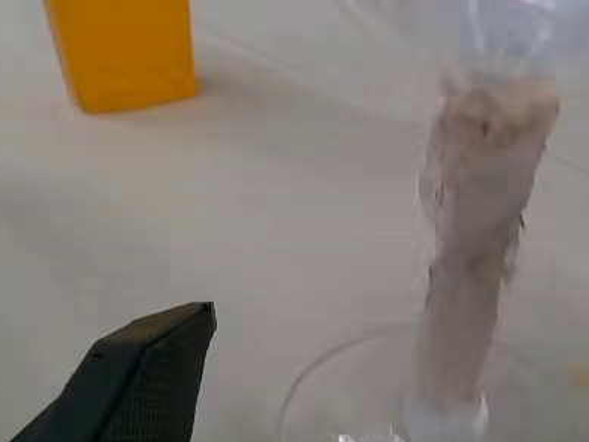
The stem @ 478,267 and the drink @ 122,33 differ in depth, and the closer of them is the stem.
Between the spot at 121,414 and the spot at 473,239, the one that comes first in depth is the spot at 121,414.
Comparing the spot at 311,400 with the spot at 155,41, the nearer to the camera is the spot at 311,400.
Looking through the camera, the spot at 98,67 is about 265mm away.
